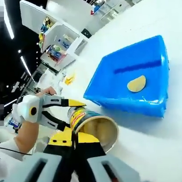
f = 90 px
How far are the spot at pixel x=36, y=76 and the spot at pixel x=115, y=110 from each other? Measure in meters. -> Roughly 6.274 meters.
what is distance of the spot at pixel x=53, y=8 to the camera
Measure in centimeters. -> Its depth is about 195.3 centimeters.
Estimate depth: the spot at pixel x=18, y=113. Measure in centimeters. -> The depth is 19.1 centimeters.
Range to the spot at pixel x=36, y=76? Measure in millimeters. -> Roughly 5298 millimeters.
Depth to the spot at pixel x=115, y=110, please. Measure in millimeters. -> Roughly 257 millimeters from the viewpoint.
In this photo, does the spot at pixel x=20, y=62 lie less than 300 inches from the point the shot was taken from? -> Yes.
